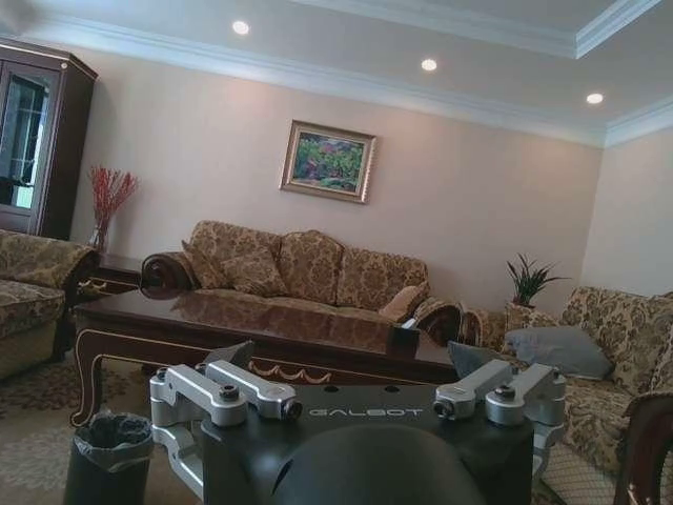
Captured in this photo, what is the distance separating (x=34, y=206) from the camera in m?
3.262

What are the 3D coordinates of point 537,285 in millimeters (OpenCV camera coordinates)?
(1797, 261, 3575)

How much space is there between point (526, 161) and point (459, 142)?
2.227 ft

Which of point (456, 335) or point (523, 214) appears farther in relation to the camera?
point (523, 214)

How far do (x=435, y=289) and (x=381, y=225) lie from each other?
79.2 cm

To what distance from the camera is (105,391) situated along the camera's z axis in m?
2.060

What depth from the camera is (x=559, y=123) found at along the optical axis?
391.3 centimetres

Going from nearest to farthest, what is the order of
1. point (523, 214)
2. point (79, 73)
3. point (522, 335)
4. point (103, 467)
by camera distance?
1. point (103, 467)
2. point (522, 335)
3. point (79, 73)
4. point (523, 214)

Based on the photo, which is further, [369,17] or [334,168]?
[334,168]

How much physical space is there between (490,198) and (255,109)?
2.338m

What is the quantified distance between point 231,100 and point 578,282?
12.059ft

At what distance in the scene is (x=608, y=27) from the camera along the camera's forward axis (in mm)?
2601

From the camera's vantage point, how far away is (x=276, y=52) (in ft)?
11.839

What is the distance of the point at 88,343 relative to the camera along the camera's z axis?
169.0 centimetres

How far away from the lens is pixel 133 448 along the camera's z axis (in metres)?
1.167

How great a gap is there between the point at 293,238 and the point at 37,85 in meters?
2.376

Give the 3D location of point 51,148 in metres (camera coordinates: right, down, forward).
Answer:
(-2.236, -0.852, 3.258)

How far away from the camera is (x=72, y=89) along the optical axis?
335.6cm

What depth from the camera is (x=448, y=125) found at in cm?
384.9

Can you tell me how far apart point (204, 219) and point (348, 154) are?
4.745 feet

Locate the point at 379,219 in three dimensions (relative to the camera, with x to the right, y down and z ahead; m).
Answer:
(0.441, -0.337, 3.838)

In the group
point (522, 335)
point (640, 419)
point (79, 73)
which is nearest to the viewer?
point (640, 419)

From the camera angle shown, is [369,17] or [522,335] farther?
[369,17]
